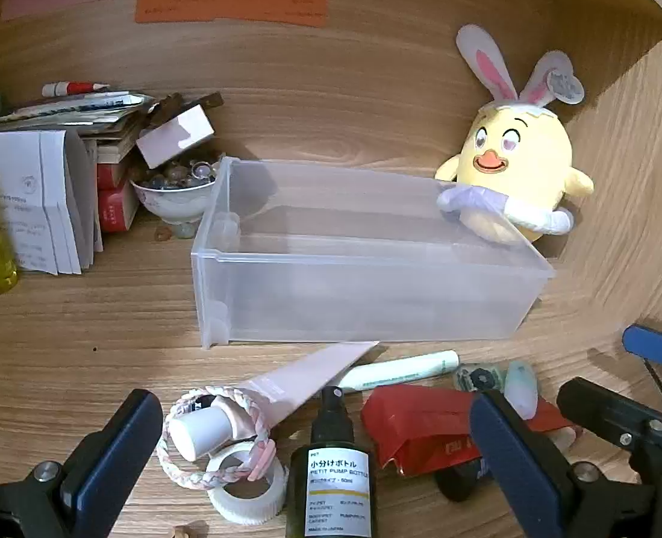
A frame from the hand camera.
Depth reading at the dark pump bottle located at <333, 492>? About 132mm.
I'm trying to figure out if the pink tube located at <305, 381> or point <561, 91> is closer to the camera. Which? The pink tube located at <305, 381>.
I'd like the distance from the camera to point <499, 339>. About 289mm.
